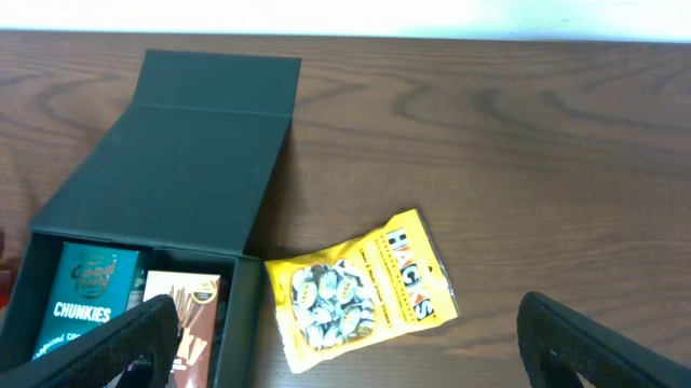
width of the Hello Panda packet?
Options: 0.179 m | 0.099 m
0.099 m
please estimate depth for the Hello Panda packet
Options: 0.335 m | 0.080 m | 0.164 m | 0.039 m
0.335 m
How long is the Hello Panda packet at its longest point?
Options: 0.084 m | 0.042 m | 0.021 m | 0.169 m
0.169 m
Work out how far the brown Pocky box at (190, 289) is from the camera's viewpoint.
Options: 0.340 m | 0.147 m | 0.224 m | 0.096 m
0.340 m
